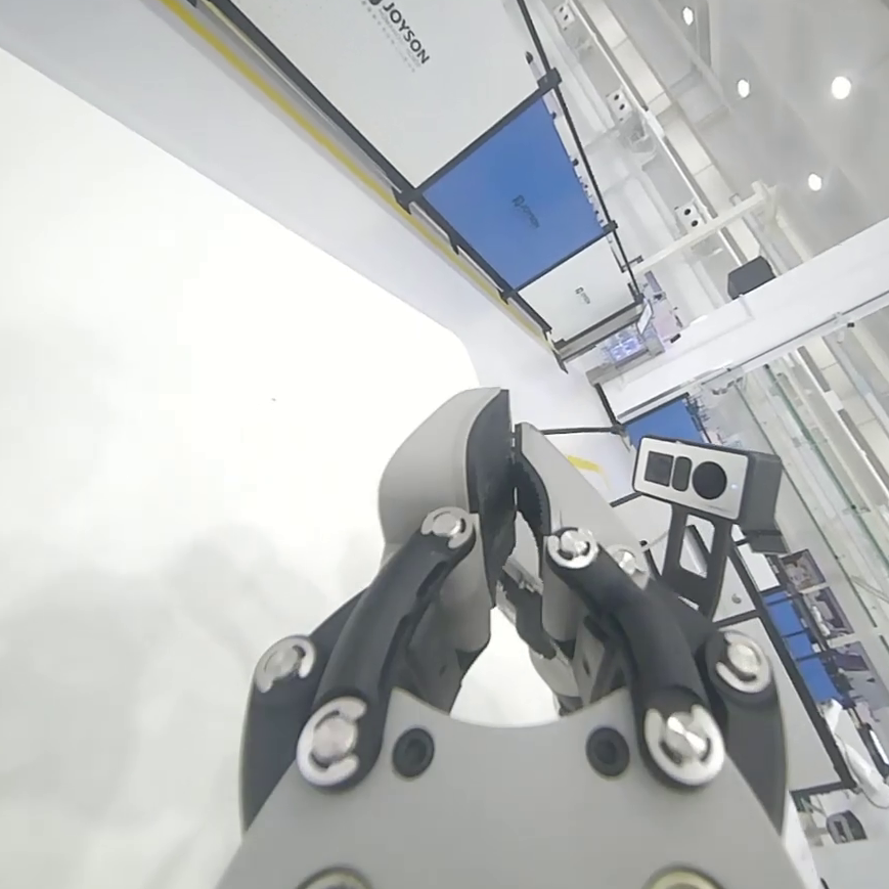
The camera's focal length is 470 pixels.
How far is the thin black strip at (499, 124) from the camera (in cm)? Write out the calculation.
Real span ≈ 73.1 cm
Opposite edges: (426, 189), (557, 74)
Apparent span = sqrt((557 - 426)^2 + (189 - 74)^2) = 174 px
Distance = focal length * real span / apparent span = 470 * 73.1 / 174 = 197.5 cm
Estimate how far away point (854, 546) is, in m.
4.267
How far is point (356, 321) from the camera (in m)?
0.510
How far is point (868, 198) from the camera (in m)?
3.428
